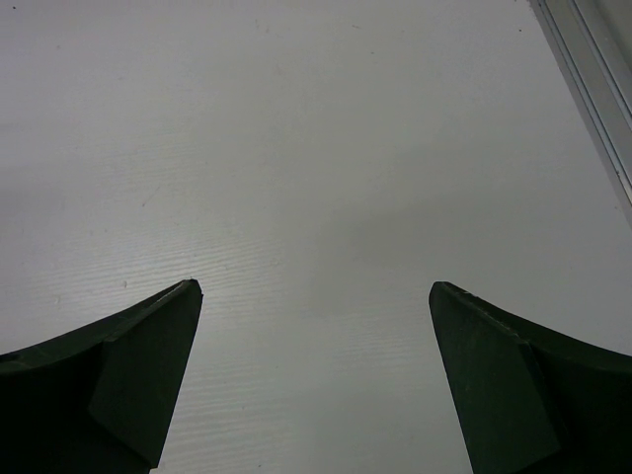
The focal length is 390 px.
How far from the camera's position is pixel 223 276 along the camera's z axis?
0.297 m

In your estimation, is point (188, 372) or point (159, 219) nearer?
point (188, 372)

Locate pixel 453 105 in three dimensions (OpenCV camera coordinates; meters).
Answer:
(0.125, -0.115, 0.341)

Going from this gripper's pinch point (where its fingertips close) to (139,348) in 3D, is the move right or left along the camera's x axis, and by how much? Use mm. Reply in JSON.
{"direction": "left", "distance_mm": 45}

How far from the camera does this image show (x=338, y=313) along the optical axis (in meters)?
0.283

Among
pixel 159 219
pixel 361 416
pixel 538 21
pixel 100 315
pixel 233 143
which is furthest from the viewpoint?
pixel 538 21

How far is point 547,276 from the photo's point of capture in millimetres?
285

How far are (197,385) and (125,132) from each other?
22.9cm

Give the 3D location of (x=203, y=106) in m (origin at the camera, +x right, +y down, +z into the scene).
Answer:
(-0.099, -0.118, 0.354)

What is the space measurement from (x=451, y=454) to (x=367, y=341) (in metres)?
0.088

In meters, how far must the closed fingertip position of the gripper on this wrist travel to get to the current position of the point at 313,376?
0.143

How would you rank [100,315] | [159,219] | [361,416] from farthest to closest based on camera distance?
1. [159,219]
2. [100,315]
3. [361,416]

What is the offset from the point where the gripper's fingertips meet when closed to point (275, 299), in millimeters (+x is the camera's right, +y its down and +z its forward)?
(-28, 27, 140)

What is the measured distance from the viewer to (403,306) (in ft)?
0.928

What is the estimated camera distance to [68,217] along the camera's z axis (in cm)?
32.1

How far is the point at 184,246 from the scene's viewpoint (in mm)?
307

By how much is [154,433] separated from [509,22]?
43.9cm

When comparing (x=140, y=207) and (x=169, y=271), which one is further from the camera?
(x=140, y=207)

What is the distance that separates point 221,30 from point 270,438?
1.211ft

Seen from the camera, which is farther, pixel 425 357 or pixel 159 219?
pixel 159 219

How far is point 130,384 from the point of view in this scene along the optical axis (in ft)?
0.315

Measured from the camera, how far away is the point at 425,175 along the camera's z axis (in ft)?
1.046

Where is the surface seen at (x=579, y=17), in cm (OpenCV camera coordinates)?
(26.5, -21.7, 38.2)

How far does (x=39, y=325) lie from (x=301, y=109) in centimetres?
27.3

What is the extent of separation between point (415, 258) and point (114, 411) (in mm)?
242

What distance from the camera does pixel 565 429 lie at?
0.068 m

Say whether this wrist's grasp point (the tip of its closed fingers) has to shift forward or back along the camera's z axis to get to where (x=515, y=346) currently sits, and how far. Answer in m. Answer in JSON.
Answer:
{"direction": "back", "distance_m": 0.064}
